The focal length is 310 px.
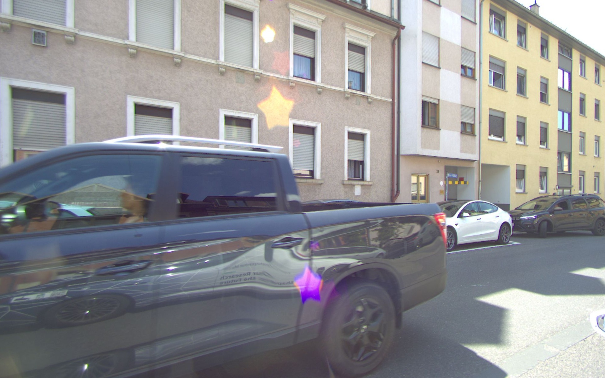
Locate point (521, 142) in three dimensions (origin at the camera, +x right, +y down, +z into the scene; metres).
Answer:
(13.24, -2.89, 18.98)

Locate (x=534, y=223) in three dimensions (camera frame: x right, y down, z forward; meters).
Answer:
(8.90, 1.18, 12.03)

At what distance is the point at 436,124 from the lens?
13.8 metres

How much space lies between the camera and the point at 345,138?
1199cm

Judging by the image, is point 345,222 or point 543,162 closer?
point 345,222

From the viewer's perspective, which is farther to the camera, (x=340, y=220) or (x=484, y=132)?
(x=484, y=132)

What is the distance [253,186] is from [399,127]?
12105 mm

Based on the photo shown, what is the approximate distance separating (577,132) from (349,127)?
21981 mm

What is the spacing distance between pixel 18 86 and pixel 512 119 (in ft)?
71.8

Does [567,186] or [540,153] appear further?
[567,186]

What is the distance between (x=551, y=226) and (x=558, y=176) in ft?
40.4

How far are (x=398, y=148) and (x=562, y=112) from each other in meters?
17.7

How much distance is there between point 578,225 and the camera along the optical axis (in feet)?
41.6

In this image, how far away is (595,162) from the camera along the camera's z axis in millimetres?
24916

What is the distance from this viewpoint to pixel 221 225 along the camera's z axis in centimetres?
210

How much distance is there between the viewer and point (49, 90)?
7.38 m

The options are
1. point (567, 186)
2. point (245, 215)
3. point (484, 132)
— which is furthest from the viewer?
point (567, 186)

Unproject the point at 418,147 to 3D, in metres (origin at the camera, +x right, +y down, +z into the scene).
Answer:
(4.81, -1.79, 13.16)

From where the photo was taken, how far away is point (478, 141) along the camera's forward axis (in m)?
16.3

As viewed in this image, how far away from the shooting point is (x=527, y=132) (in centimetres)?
1906

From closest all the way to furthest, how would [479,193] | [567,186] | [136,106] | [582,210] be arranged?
[136,106] < [582,210] < [479,193] < [567,186]

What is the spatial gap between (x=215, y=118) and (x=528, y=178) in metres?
19.3

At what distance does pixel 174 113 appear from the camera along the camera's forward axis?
876cm
